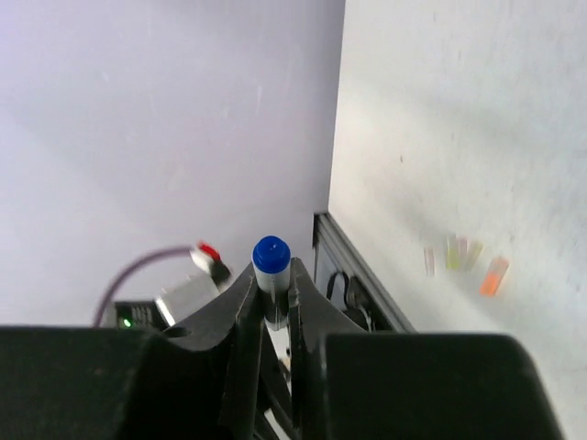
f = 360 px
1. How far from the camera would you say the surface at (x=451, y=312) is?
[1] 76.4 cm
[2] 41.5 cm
[2]
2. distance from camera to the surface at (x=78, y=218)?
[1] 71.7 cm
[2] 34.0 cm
[1]
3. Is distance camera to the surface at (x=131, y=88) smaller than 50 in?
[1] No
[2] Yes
[2]
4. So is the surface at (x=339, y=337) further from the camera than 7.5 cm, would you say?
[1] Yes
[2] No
[2]
